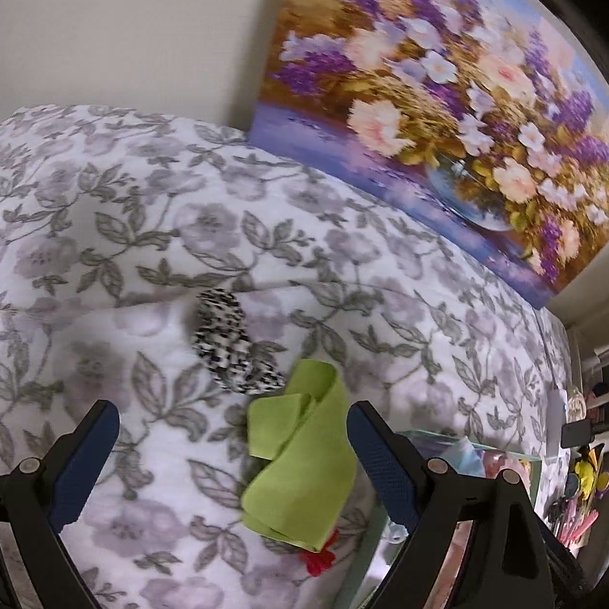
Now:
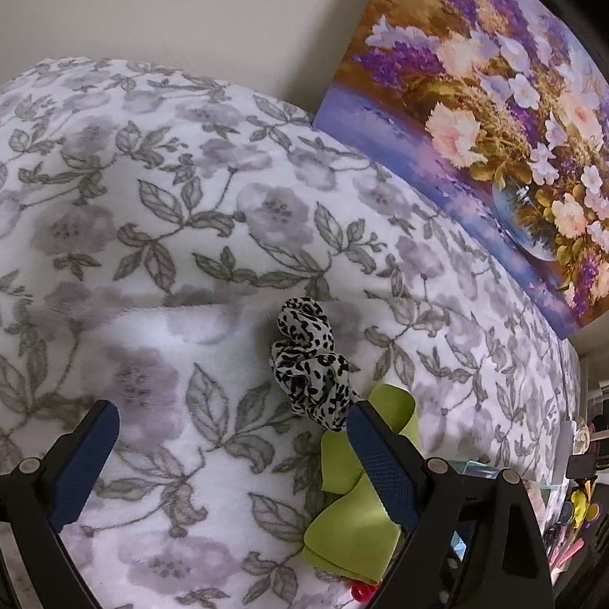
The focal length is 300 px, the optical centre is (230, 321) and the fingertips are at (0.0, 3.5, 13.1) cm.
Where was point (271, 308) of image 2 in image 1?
[196, 302]
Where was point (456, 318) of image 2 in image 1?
[392, 296]
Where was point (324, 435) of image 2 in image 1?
[250, 407]
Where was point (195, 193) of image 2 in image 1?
[140, 218]
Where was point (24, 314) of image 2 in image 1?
[10, 323]
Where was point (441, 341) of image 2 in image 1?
[377, 319]
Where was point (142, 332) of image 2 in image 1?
[96, 329]
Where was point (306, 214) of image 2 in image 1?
[235, 223]
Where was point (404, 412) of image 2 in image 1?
[327, 382]
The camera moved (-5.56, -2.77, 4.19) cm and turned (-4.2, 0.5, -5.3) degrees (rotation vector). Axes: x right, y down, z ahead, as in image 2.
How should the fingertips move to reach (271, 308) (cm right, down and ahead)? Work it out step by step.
In image 1: (196, 302)
Lens distortion: small
With the camera's turn undone = (196, 302) rotated by (4.2, -0.5, 5.3) degrees = (196, 277)
Disparity in x = 196 - 271 = -75 px
Pixels from centre = 196 - 230 = -34 px
Depth = (focal length × move right - pixels from centre × move ahead) / disparity = (300 × (-5.56) - (-34) × 4.19) / (-75) = (-1668 - (-142.46)) / (-75) = -1525.54 / (-75) = 20.3 cm
Right of the camera = (x - centre x) × depth / focal length = (271 - 230) × 20.3 / 300 = 2.8 cm
Down from the camera = (y - centre y) × depth / focal length = (308 - 321) × 20.3 / 300 = -0.9 cm
Offset = (right, down, depth) - fingertips = (2.8, -0.9, 20.3) - (0.0, 3.5, 13.1) = (2.8, -4.4, 7.2) cm
Is that point where the fingertips would close? no
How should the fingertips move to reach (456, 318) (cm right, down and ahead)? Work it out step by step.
In image 1: (392, 296)
Lens distortion: too large to triangulate
Depth by eye ≈ 23.0 cm
Right of the camera ≈ 21.9 cm
Down from the camera ≈ -0.3 cm
Offset = (right, down, depth) - fingertips = (21.9, -0.3, 23.0) - (0.0, 3.5, 13.1) = (21.9, -3.8, 9.9) cm
Is that point where the fingertips would close? no
